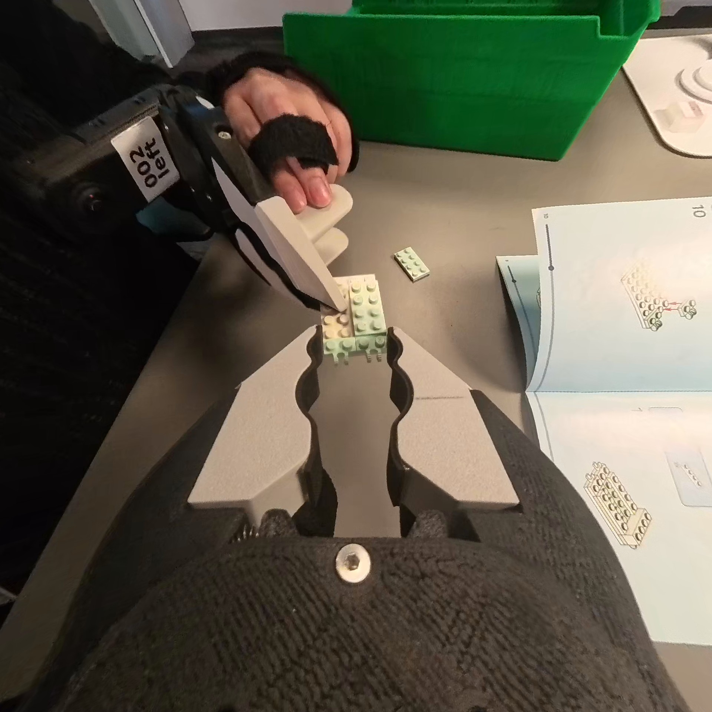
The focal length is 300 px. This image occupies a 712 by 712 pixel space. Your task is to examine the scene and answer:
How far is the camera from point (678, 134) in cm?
29.0

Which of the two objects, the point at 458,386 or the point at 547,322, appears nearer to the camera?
the point at 458,386

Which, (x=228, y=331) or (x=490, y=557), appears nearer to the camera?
(x=490, y=557)

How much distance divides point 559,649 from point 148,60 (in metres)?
3.51

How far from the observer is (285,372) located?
102 millimetres

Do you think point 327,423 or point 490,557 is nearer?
point 490,557

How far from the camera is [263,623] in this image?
0.04 metres

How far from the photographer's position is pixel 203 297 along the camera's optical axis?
26.4 centimetres

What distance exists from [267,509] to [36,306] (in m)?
0.21

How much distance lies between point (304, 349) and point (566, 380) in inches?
6.84

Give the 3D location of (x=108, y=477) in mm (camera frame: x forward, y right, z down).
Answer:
(204, -169, 83)

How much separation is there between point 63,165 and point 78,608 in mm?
202

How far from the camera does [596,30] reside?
20.8 cm

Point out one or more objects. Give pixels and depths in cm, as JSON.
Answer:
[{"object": "tan-and-mint lego assembly", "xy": [352, 319], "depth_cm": 15.3}, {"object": "open instruction booklet", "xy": [616, 346], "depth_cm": 17.8}, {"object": "green bin", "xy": [462, 77], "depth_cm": 25.7}, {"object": "loose mint plate", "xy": [411, 264], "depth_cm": 25.5}]

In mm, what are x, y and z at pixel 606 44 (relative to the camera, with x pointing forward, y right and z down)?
(213, 179, -222)

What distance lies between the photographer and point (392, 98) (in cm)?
28.9

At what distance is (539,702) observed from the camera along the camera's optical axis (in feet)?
0.12

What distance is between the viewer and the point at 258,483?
6.7cm
